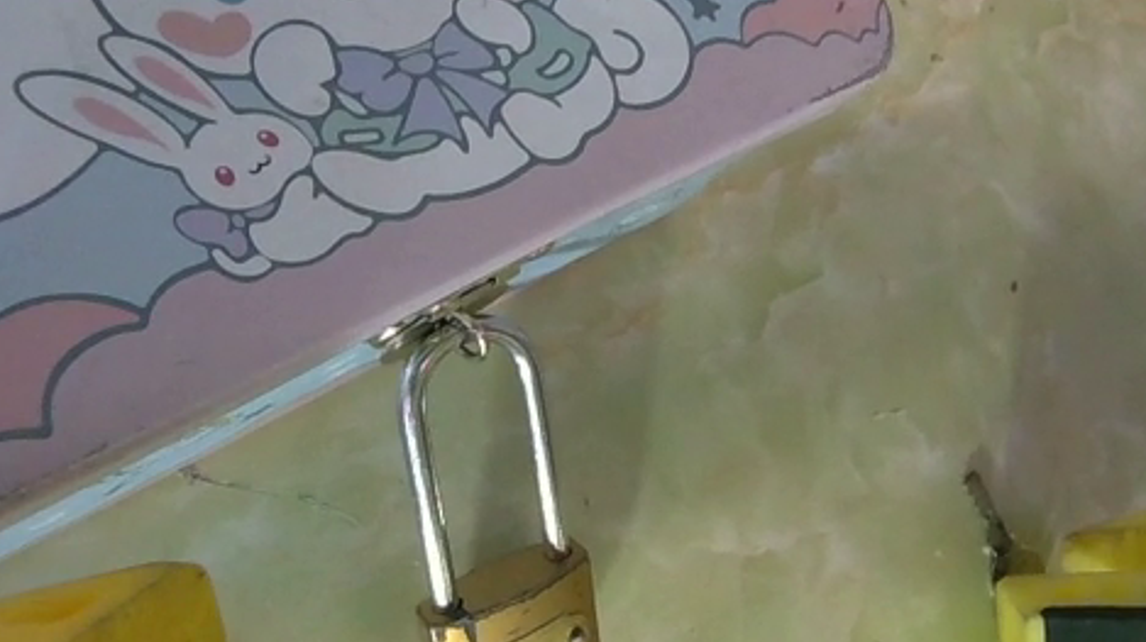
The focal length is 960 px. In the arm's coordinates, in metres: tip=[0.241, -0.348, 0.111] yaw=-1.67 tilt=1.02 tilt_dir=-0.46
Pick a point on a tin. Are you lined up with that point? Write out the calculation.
Tin: at (270, 37)
Where the gripper would land if lowered vertically: (465, 595)
Gap right in the picture ≈ -0.048 m
Gap up in the picture ≈ 0.058 m
Picture right, in the arm's axes = (cos(yaw), sin(yaw)) = (cos(-1.67), sin(-1.67)) = (-0.099, -0.995)
Picture up, in the arm's axes = (-sin(yaw), cos(yaw)) = (0.995, -0.099)
Move = gap right × picture right + gap up × picture up = -0.048 × (-0.099, -0.995) + 0.058 × (0.995, -0.099) = (0.062, 0.042) m
Target = tip + move = (0.241, -0.348) + (0.062, 0.042) = (0.303, -0.306) m
Length of the move = √(0.062² + 0.042²) = 0.075 m
Lined up (within 0.02 m)? 0.075 ≥ 0.02, so no
